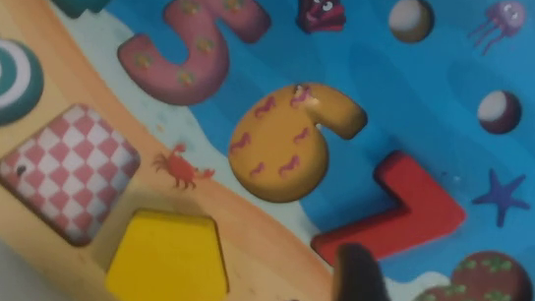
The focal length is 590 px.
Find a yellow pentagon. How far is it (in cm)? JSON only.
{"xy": [168, 270], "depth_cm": 17.3}
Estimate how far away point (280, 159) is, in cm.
17.7
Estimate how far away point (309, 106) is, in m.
0.17
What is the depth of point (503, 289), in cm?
18.2
